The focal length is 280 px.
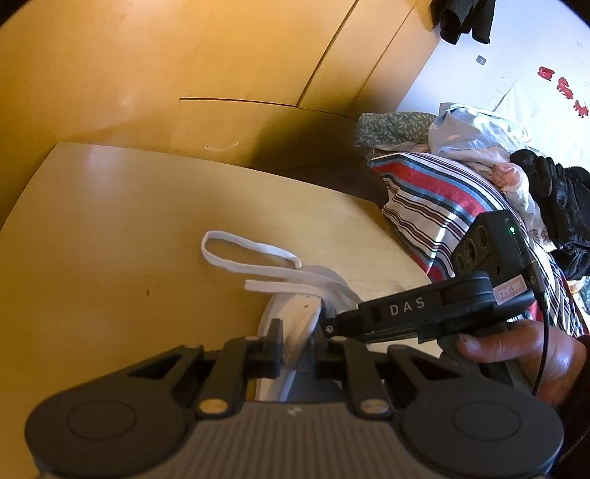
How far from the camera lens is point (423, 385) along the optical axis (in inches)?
2.64

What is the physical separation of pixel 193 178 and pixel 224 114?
0.266m

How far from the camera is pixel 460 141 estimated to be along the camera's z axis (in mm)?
549

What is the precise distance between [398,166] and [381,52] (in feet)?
2.458

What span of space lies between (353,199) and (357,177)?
0.757 meters

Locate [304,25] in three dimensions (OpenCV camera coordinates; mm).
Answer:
(24, -559, 483)

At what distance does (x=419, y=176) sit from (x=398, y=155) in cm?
6.4

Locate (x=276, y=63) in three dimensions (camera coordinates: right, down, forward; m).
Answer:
(-0.043, -0.467, 0.535)

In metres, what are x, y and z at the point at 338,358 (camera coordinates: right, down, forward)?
(0.017, 0.038, 0.101)

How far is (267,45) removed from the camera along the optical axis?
18.39 inches

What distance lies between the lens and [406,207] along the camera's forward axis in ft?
1.714

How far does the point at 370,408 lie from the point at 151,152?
0.455 meters

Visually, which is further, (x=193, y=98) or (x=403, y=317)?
(x=193, y=98)

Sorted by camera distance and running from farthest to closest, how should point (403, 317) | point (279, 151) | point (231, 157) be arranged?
point (279, 151) > point (231, 157) > point (403, 317)

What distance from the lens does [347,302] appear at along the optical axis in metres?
0.201

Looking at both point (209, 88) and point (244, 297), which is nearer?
point (244, 297)

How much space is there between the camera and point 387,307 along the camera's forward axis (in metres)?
0.146

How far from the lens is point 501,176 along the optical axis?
42.5 cm

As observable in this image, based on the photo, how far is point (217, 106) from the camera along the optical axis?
511 millimetres

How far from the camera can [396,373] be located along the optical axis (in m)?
0.083

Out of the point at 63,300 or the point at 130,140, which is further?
the point at 130,140

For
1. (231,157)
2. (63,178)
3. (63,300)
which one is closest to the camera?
(63,300)

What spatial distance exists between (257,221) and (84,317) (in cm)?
25.7
